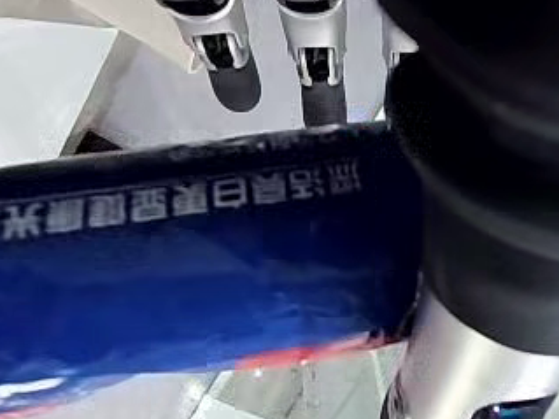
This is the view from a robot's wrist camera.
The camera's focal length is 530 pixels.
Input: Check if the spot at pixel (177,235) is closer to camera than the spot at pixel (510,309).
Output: No
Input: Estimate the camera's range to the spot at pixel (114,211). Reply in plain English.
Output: Roughly 11.0 cm.
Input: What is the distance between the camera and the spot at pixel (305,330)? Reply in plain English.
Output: Somewhere near 11.0 cm.
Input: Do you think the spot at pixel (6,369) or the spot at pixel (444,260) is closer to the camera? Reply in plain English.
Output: It looks like the spot at pixel (444,260) is nearer.
